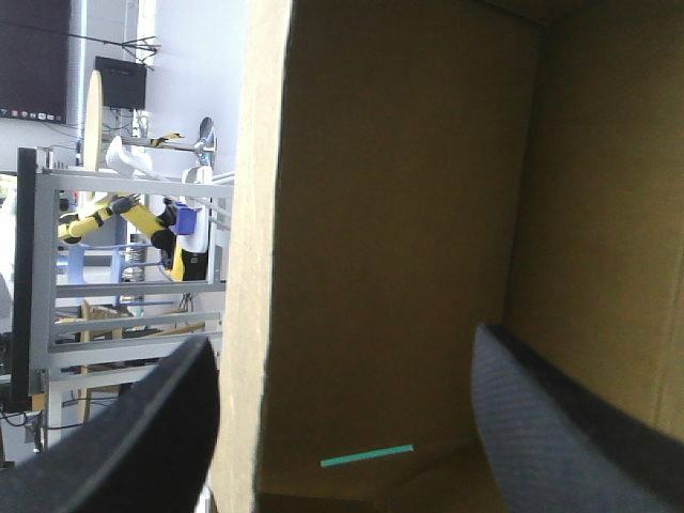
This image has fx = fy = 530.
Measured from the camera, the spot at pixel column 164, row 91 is 4.77m away.
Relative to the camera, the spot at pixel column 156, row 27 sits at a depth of 5.07m.
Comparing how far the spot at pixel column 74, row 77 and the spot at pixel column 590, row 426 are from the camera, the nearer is the spot at pixel column 590, row 426.
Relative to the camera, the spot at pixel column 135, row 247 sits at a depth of 4.81m.
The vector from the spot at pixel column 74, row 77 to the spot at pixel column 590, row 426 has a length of 5.90m.
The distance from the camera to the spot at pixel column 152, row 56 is 5.16m.
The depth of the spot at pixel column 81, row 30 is 5.12m.
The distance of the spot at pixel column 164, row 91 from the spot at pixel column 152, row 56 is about 0.64m.
